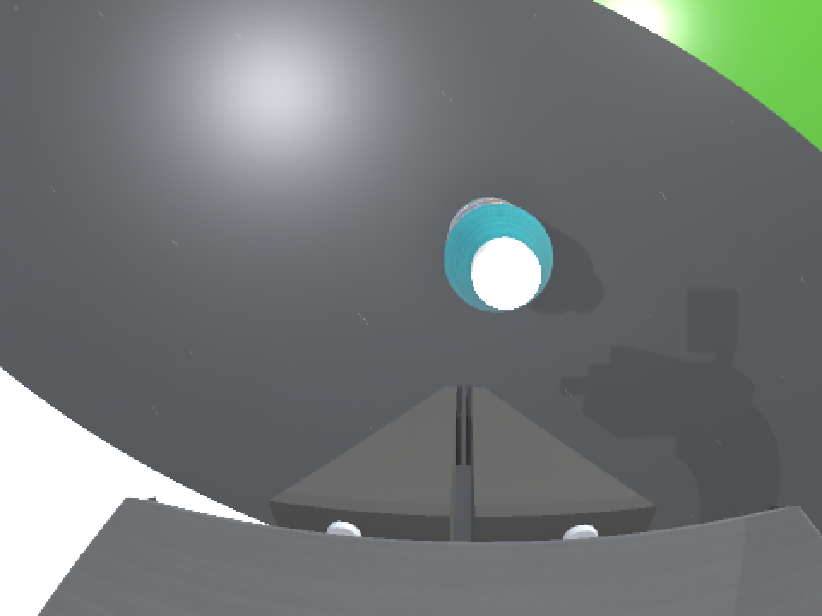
left/right distance from the fingertips to the point at x=223, y=84
A: right: 7 inches
B: left: 7 inches
B
left/right distance from the fingertips to the point at x=341, y=238
A: right: 4 inches
B: left: 4 inches
B
In the wrist-mounted camera's frame, is an up or a down shift needed to point at the bottle?
A: up
B: down
A
Is the point at x=456, y=142 still farther away than 4.4 inches along the line the tool tip is pointing?
A: Yes
B: No
A
Where does the point at x=456, y=142 lie vertically with respect to the gripper's line of approach, according to the wrist camera?
A: down: 3 inches
B: up: 3 inches
B
Is the bottle positioned to the left or right of the gripper in this frame?
A: left
B: right
B
Report the depth value at the bottle.
A: 2 inches
B: 4 inches
C: 13 inches
D: 7 inches
D
